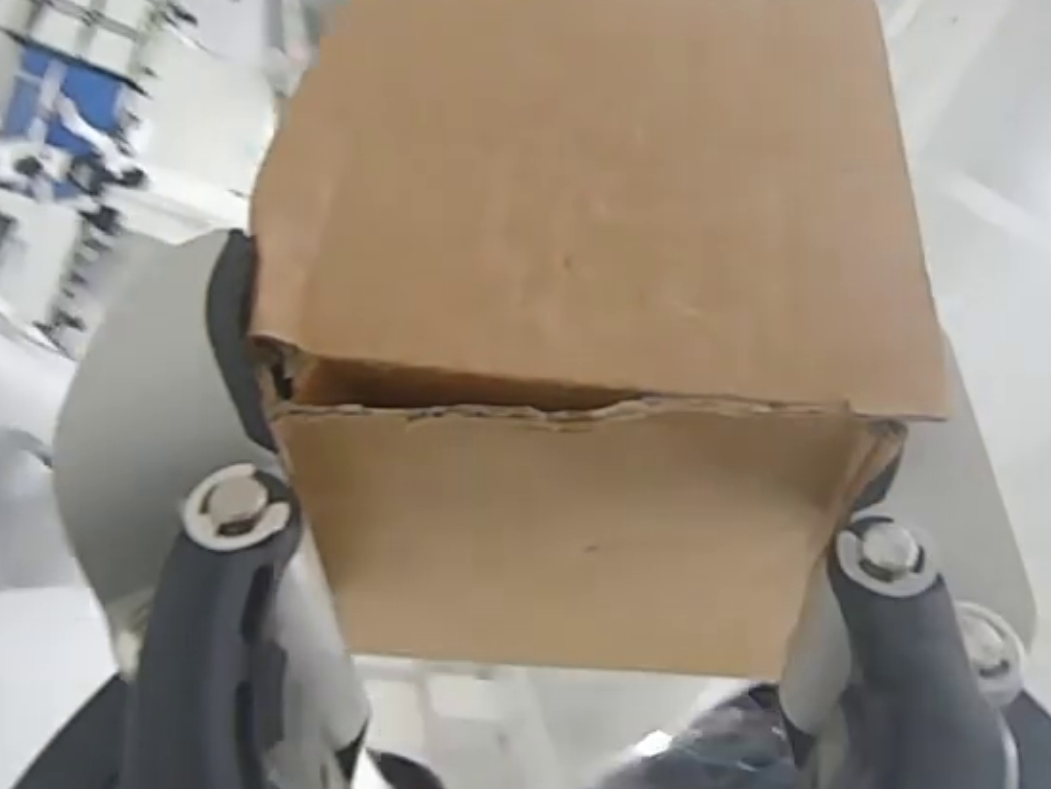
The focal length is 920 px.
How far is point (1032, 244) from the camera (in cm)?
616.5
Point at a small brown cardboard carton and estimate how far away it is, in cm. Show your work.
Pixel: (600, 315)
Edge pixels: (255, 297), (938, 336)
Span in pixels = √((938 - 255)² + (336 - 297)²) = 684 px
Real span ≈ 7.2 cm
Distance from the camera = focal length × real span / span in pixels = 920 × 7.2 / 684 = 9.7 cm
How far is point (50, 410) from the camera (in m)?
0.45
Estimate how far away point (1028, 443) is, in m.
5.74
